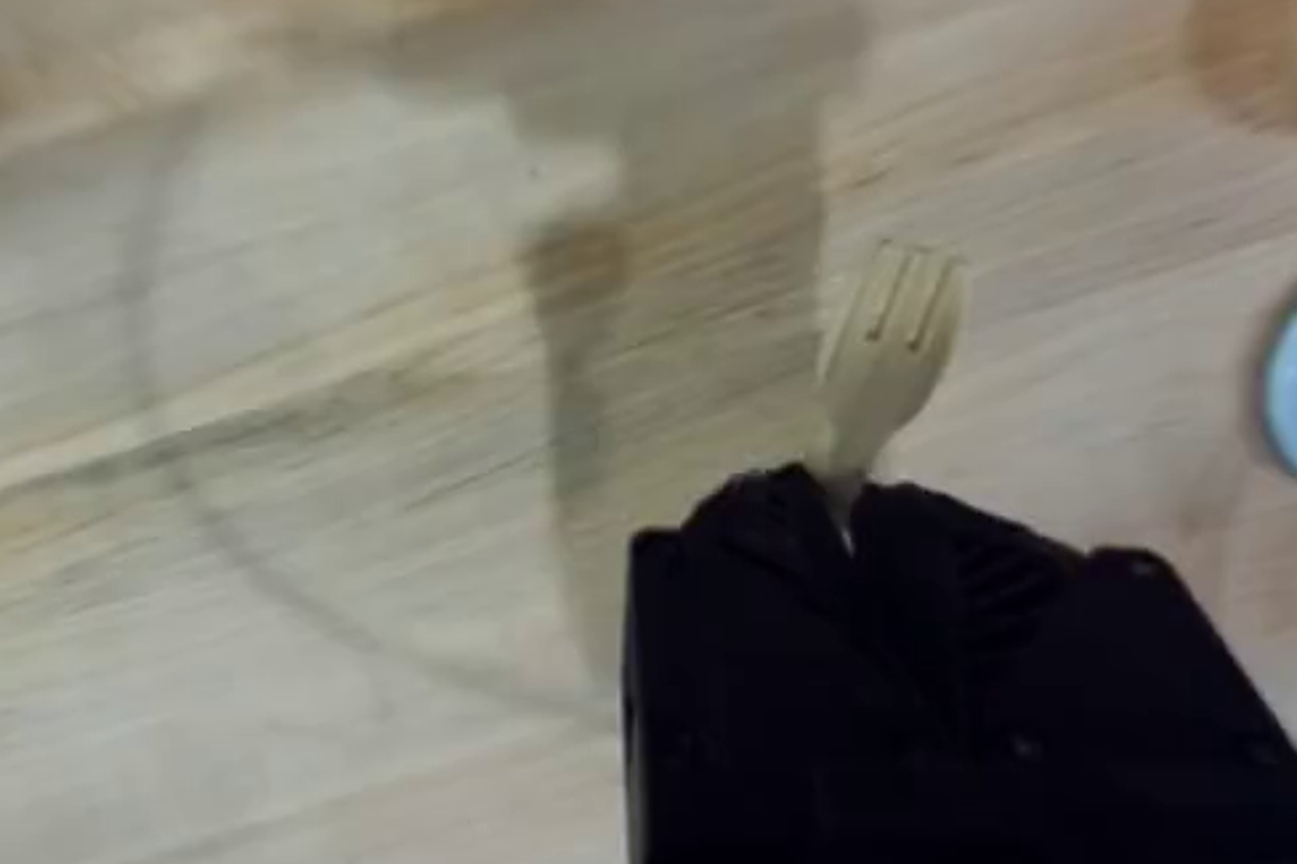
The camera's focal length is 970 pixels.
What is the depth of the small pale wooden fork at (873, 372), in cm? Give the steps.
True span ~ 2.4 cm
Edge pixels: (826, 346), (926, 402)
Span in pixels = sqrt((926 - 826)**2 + (402 - 346)**2) = 115 px
Depth = focal length * true span / span in pixels = 970 * 2.4 / 115 = 20.2 cm
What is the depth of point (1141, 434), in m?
0.32
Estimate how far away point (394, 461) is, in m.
0.31
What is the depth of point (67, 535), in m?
0.31
